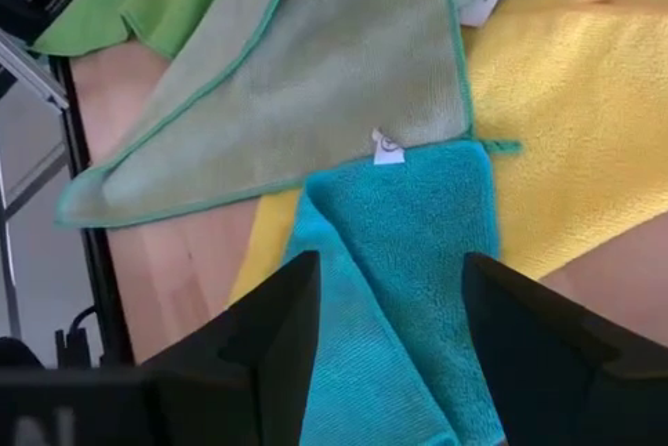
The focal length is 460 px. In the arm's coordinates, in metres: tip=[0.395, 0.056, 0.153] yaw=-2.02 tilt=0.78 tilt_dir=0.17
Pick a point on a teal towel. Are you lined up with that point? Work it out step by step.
Teal towel: pixel (392, 218)
Spot straight below the gripper: (527, 291)
Offset right in the image ~ -0.072 m
Offset up in the image ~ 0.043 m
Image right, in the arm's axes = (cos(yaw), sin(yaw)) = (cos(-2.02), sin(-2.02)) = (-0.434, -0.901)
Image up, in the arm's axes = (-sin(yaw), cos(yaw)) = (0.901, -0.434)
Move = offset right * image right + offset up * image up = -0.072 * (-0.434, -0.901) + 0.043 * (0.901, -0.434) = (0.070, 0.046) m
Goal = tip + move = (0.395, 0.056) + (0.070, 0.046) = (0.465, 0.102) m
Distance to move = sqrt(0.070**2 + 0.046**2) = 0.084 m
Lined up (within 0.02 m)? 0.084 >= 0.02, so no
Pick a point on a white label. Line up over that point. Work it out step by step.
White label: pixel (389, 151)
Spot straight below the gripper: (527, 291)
Offset right in the image ~ -0.070 m
Offset up in the image ~ 0.085 m
Image right, in the arm's axes = (cos(yaw), sin(yaw)) = (cos(-2.02), sin(-2.02)) = (-0.434, -0.901)
Image up, in the arm's axes = (-sin(yaw), cos(yaw)) = (0.901, -0.434)
Move = offset right * image right + offset up * image up = -0.070 * (-0.434, -0.901) + 0.085 * (0.901, -0.434) = (0.107, 0.026) m
Goal = tip + move = (0.395, 0.056) + (0.107, 0.026) = (0.502, 0.082) m
Distance to move = sqrt(0.107**2 + 0.026**2) = 0.110 m
Already lined up (within 0.02 m)? 0.110 >= 0.02, so no
